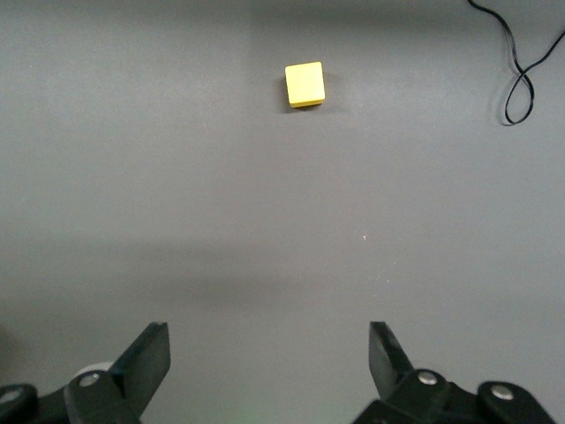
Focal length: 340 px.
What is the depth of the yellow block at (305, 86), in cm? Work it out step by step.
Actual size ≈ 5.6 cm
Edges: (302, 63), (308, 105)
Size in pixels = sqrt((308 - 302)^2 + (105 - 63)^2) = 42 px
Depth = focal length * actual size / size in pixels = 340 * 5.6 / 42 = 45.3 cm
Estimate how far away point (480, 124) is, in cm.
51.6
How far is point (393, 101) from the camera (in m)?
0.516
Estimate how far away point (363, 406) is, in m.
0.613
